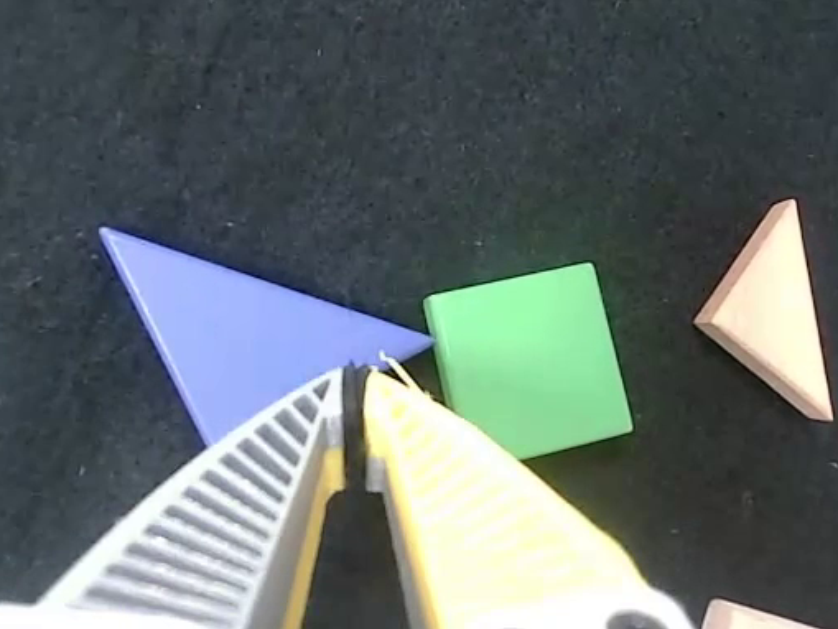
The span of the green square at (527, 358) from edge to edge is 36 millimetres.
The blue-violet triangle at (224, 323) lies at roughly 140 millimetres from the camera.
